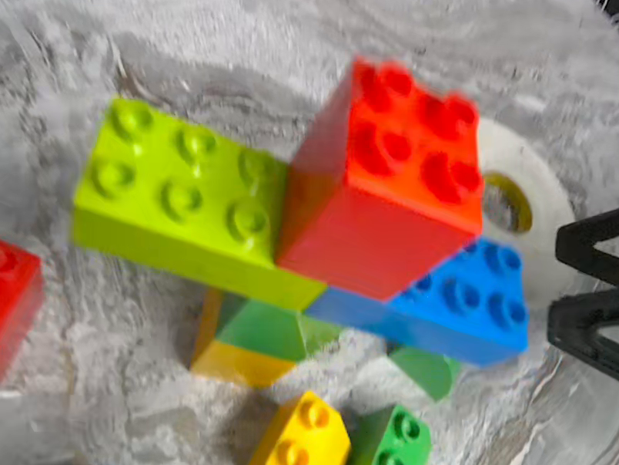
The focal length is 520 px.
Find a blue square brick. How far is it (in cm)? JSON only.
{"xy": [459, 314], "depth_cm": 14.6}
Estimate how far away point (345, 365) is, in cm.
23.6
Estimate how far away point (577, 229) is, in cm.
22.5
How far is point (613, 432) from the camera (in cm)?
28.7
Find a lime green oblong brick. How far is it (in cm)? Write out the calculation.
Pixel: (177, 201)
Endpoints: (187, 278), (230, 140)
Span in pixels = √((230 − 187)² + (278 − 140)²) = 145 px
True span ≈ 3.5 cm
Distance from the camera = focal length × true span / span in pixels = 520 × 3.5 / 145 = 12.6 cm
